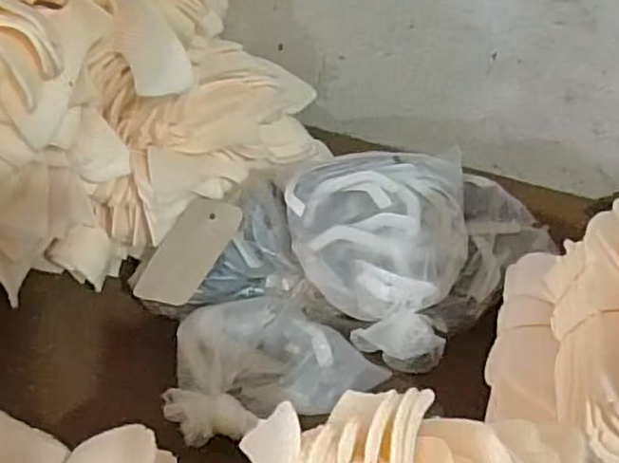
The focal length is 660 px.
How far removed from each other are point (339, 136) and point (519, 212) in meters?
0.230

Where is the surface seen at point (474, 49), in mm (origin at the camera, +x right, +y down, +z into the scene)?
(152, -168, 611)

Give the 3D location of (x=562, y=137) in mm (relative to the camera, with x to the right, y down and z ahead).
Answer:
(241, -90, 629)

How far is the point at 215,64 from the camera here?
504 mm

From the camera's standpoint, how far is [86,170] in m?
0.486

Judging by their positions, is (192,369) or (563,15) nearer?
(192,369)

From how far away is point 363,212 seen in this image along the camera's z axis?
500mm

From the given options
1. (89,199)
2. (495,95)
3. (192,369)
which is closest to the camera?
(192,369)

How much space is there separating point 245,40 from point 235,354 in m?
0.368

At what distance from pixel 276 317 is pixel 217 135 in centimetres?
16.2

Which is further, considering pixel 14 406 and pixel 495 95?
pixel 495 95

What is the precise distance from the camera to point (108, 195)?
1.669 ft

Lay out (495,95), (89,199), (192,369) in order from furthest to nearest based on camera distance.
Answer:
(495,95)
(89,199)
(192,369)

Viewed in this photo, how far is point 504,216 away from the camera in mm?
553

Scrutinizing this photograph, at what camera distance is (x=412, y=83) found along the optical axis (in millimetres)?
654

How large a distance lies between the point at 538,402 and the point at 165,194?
0.320 metres

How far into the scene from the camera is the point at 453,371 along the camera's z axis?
50.1 cm

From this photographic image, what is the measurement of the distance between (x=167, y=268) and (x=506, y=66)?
0.355 m

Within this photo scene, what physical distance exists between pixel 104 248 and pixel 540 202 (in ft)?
1.427

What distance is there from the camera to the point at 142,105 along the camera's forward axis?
1.628 ft

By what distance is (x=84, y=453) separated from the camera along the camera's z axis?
376 mm

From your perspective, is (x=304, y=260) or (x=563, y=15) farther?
(x=563, y=15)

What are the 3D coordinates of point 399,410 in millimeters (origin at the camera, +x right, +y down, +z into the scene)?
(29, 58, 215)
